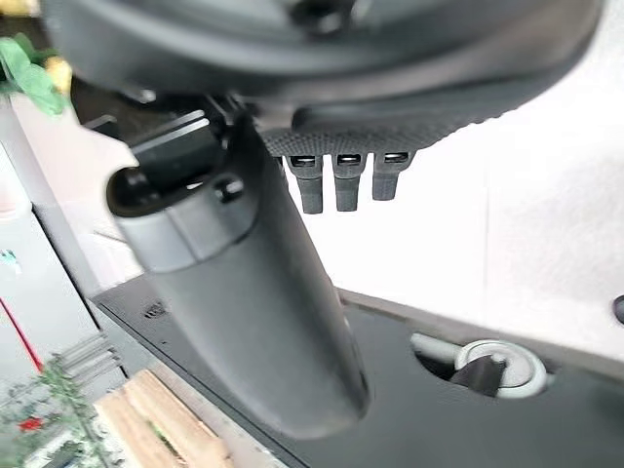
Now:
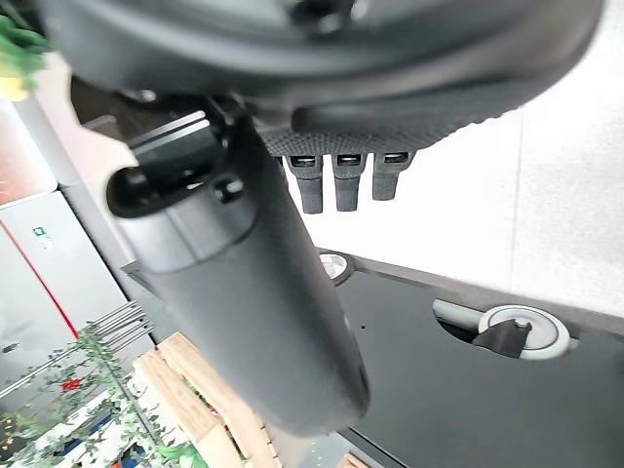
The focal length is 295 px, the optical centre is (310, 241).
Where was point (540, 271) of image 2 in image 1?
[513, 307]
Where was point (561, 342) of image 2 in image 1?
[537, 380]
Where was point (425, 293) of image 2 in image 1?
[403, 327]
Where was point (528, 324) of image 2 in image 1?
[506, 360]
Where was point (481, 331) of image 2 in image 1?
[458, 367]
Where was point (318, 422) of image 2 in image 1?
on the gripper
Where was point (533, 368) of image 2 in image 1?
[511, 405]
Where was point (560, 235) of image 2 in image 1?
[529, 272]
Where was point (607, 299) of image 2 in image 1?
[579, 336]
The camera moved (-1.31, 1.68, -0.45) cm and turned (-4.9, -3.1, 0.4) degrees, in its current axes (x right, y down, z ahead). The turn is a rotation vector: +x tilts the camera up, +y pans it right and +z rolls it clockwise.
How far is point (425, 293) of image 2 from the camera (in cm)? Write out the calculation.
Same point in image 1: (403, 327)
Lens distortion: small
With the camera's turn undone = (403, 327) rotated by (4.9, 3.1, -0.4) degrees = (419, 301)
Parallax in y = 301 − 293 = 8 px, too small to triangulate
Estimated depth ≈ 65.0 cm
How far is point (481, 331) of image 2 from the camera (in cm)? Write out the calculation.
Same point in image 1: (458, 367)
Lens distortion: small
With the camera's turn undone = (458, 367) rotated by (4.9, 3.1, -0.4) degrees = (474, 340)
Parallax in y = 340 − 331 = 9 px, too small to triangulate
Estimated depth ≈ 53.7 cm
